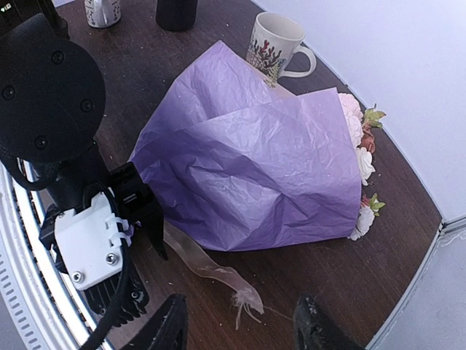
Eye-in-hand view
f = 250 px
- the mug near (267, 44) offset from gripper (L/R): 2.0 inches to the right
- Up/down to aim the gripper at the mug near (267, 44) (camera frame): up
- the mug near (267, 44) forward distance from tips along the gripper's axis: 14.8 inches
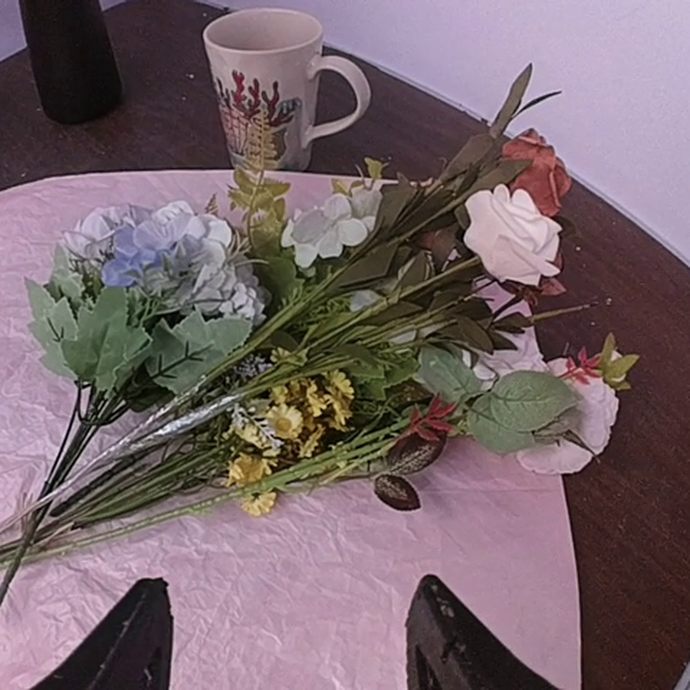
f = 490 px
- the mug near (266, 61) offset from gripper (L/R): 0.4 inches to the left
- Up/down to aim the gripper at the mug near (266, 61) (camera frame): up
- the mug near (266, 61) forward distance from tips along the gripper's axis: 11.8 inches
